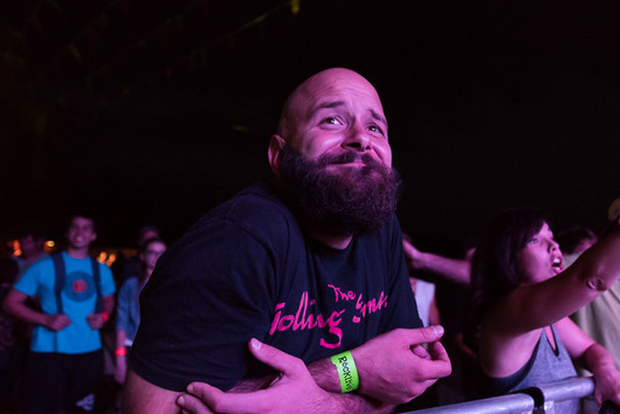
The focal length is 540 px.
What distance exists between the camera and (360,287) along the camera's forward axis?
5.19 ft

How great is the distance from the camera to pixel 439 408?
1.42 meters

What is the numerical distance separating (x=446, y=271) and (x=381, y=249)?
8.86 ft

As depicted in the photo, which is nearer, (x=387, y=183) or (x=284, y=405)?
(x=284, y=405)

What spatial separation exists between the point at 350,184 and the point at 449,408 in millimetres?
662

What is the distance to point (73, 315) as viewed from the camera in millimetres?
4305

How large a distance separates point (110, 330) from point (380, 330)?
5.61m

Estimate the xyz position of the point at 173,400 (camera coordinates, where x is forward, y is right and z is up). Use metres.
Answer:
(1.17, -0.28, -0.40)

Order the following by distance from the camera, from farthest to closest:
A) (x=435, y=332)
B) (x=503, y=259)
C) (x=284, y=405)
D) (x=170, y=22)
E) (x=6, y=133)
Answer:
(x=6, y=133) → (x=170, y=22) → (x=503, y=259) → (x=435, y=332) → (x=284, y=405)

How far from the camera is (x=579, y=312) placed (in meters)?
2.84

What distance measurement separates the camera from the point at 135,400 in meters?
1.20

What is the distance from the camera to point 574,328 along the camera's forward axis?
2.47m

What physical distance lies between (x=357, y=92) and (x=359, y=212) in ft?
1.46

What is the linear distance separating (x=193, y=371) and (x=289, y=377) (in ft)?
0.67

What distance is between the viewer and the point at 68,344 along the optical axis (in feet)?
14.0

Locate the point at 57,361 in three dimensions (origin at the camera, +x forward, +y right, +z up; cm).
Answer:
(427, -190, -117)

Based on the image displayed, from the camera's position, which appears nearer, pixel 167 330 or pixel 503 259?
pixel 167 330

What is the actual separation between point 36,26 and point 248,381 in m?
9.21

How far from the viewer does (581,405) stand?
1.87 m

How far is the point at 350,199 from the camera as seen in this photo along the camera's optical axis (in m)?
1.50

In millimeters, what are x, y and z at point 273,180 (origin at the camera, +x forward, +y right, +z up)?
(1742, -117, 86)

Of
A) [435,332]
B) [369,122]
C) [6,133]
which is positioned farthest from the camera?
[6,133]

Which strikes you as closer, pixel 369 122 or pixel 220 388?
pixel 220 388
